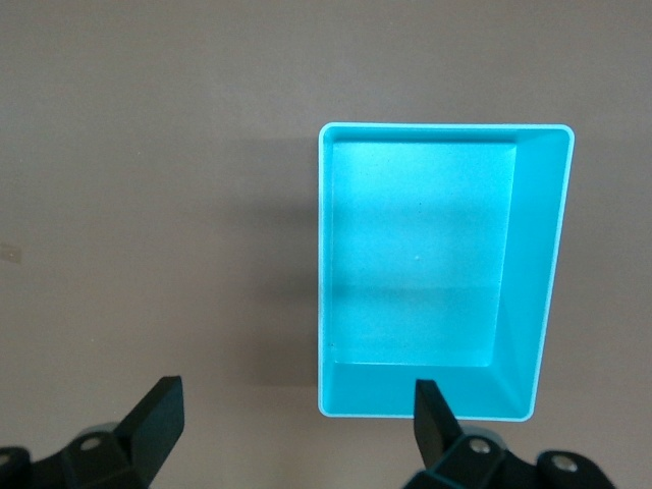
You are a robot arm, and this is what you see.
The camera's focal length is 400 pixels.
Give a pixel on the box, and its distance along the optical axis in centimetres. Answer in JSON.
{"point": [535, 276], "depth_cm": 43}
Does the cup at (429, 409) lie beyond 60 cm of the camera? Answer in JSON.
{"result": null}
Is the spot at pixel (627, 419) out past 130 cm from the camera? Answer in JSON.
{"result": false}
